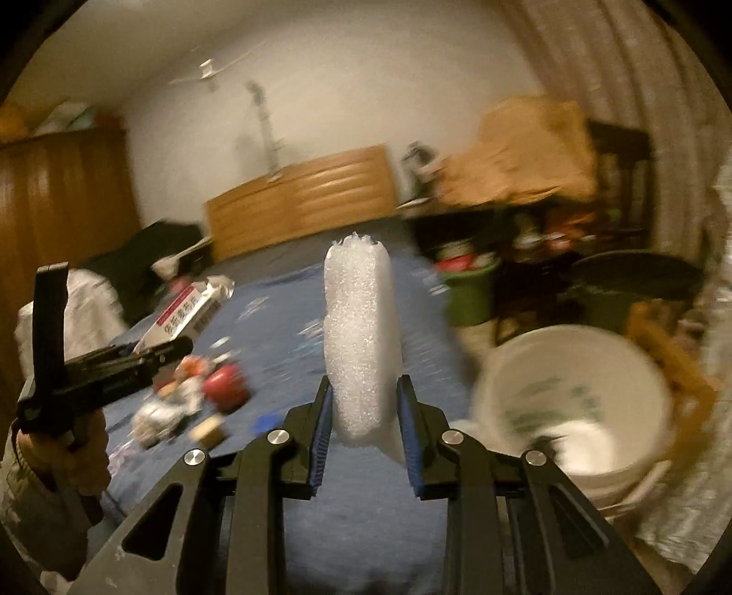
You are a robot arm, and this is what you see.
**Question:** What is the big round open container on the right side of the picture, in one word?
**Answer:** bucket

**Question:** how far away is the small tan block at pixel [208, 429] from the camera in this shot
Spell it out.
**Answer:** Thirty-three centimetres

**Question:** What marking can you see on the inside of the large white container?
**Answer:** faint green markings

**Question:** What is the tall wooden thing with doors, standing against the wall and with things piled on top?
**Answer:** a wooden wardrobe or cabinet

